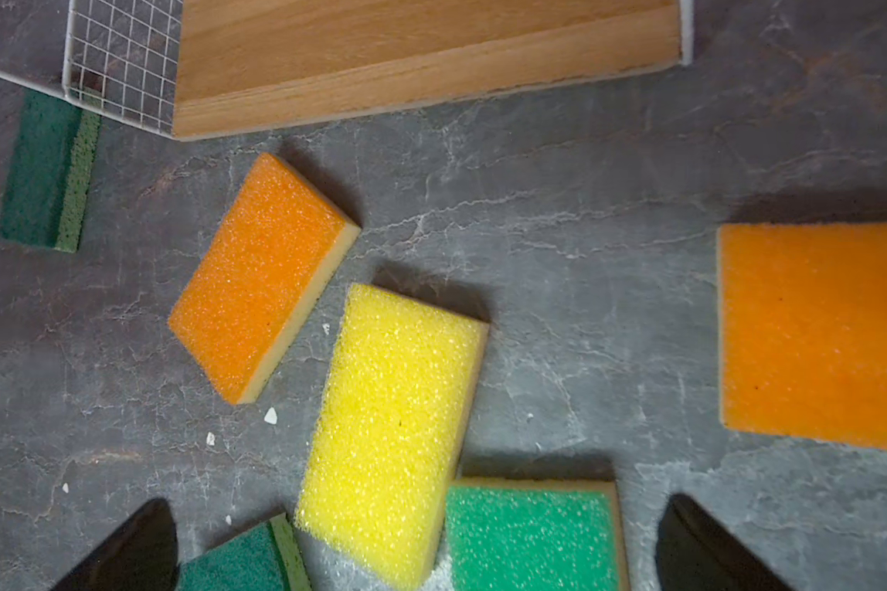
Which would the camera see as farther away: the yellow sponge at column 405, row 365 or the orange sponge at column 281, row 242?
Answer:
The orange sponge.
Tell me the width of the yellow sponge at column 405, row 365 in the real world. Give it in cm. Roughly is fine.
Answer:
Approx. 7cm.
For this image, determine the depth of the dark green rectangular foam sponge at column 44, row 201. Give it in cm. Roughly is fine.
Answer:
Approx. 38cm.
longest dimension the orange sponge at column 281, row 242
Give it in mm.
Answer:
Approx. 115mm.
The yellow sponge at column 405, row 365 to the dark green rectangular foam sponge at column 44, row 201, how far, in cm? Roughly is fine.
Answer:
Approx. 31cm.
